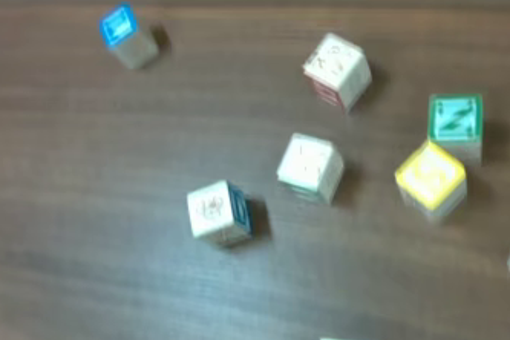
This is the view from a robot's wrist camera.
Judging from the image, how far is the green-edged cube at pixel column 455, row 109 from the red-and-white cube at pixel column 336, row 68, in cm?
8.3
